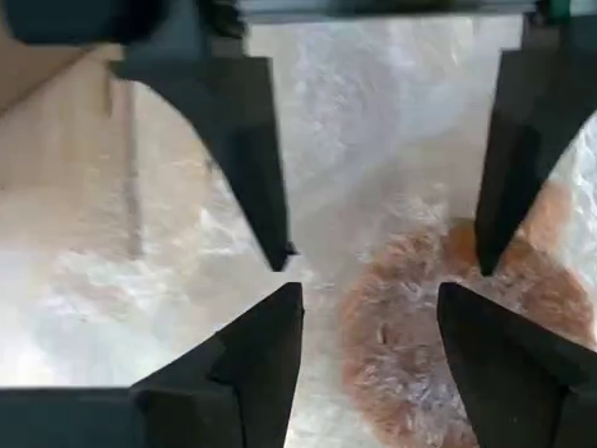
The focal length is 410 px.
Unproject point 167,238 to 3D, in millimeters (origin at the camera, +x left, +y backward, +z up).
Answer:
(83, -275, -9)

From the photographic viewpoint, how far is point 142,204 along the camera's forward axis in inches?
11.03

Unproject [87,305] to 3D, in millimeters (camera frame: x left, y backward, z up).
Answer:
(138, -283, -54)

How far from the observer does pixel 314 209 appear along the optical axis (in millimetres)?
256

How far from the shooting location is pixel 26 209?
0.30 meters

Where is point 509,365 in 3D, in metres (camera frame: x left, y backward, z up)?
(-0.037, -0.068, -0.025)

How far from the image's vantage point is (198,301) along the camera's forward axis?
0.27 metres

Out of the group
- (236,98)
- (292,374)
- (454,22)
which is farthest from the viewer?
(454,22)

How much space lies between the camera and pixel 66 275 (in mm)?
288

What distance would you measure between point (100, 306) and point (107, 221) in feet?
0.18

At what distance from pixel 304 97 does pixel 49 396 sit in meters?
0.25

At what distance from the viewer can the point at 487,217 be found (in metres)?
0.14

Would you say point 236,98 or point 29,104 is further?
point 29,104

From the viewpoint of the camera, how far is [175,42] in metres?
0.11

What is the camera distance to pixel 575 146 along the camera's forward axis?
222 mm

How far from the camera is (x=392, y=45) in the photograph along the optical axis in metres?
0.25

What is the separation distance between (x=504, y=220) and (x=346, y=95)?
15.3cm

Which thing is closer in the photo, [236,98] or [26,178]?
[236,98]

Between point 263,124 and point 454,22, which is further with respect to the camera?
point 454,22

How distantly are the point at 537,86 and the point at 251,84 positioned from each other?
0.279 ft

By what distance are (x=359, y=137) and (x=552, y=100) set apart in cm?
15.2

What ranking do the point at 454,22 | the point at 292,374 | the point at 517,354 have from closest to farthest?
the point at 517,354
the point at 292,374
the point at 454,22

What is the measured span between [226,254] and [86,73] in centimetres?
16.1
